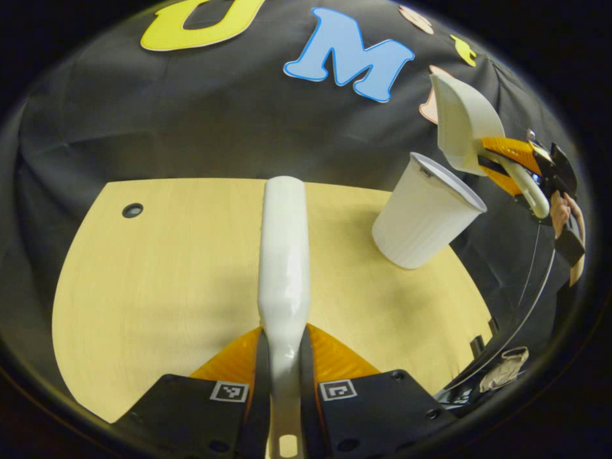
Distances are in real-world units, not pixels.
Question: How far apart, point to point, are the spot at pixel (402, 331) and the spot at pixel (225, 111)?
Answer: Roughly 69.9 cm

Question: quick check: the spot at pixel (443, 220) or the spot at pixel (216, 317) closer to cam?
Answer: The spot at pixel (216, 317)

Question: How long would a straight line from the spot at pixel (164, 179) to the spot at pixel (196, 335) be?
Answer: Roughly 48.6 cm

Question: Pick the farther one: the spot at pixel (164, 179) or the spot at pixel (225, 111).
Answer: The spot at pixel (164, 179)

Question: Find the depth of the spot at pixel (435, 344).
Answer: Roughly 34.2 cm

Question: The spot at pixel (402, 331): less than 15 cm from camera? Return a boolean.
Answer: False

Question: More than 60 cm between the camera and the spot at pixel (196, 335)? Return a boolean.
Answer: False

